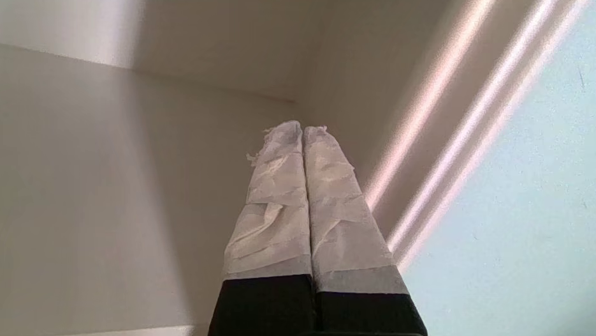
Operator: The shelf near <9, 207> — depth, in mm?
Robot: Maybe 335 millimeters.
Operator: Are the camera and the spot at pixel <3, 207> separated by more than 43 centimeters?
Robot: No.
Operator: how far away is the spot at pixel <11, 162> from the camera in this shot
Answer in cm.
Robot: It's 38 centimeters away.
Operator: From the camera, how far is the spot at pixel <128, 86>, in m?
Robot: Its depth is about 0.58 meters.
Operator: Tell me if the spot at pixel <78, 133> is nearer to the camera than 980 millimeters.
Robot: Yes.
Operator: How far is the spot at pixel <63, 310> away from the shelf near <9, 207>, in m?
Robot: Roughly 0.12 meters in a straight line.
